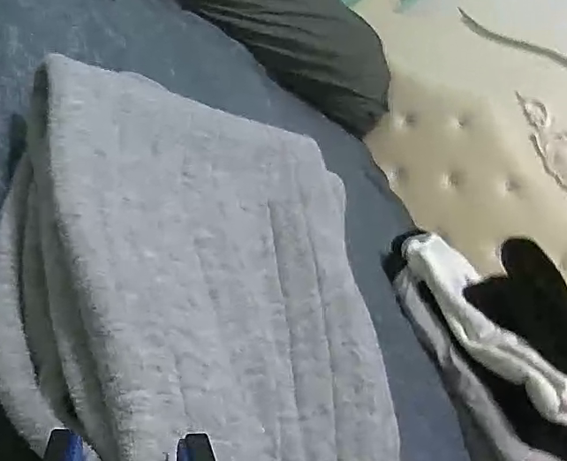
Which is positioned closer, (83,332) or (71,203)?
(83,332)

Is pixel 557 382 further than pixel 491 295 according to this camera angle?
No

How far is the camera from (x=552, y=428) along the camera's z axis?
1.957 feet

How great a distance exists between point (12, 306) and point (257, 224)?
12.5 cm

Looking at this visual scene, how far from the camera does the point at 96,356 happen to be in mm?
141

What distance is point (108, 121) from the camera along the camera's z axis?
22.5 cm

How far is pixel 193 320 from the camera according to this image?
181 millimetres

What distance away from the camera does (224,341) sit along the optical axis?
0.190 meters

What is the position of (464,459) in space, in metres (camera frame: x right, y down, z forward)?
(0.223, 0.249, 0.574)

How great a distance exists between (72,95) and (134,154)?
38mm

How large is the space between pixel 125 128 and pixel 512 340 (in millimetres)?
564

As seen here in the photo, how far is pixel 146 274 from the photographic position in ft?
0.584

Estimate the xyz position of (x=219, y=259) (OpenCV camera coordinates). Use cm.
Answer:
(-2.6, 1.2, 22.2)

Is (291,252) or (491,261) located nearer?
(291,252)

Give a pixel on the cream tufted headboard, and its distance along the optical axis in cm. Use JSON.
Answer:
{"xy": [524, 160], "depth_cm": 106.7}

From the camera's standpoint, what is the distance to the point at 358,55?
114.3cm

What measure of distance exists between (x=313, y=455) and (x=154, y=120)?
0.164 metres

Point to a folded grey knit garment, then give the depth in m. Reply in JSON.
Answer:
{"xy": [197, 283], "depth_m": 0.199}

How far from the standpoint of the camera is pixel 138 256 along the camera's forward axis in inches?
7.15
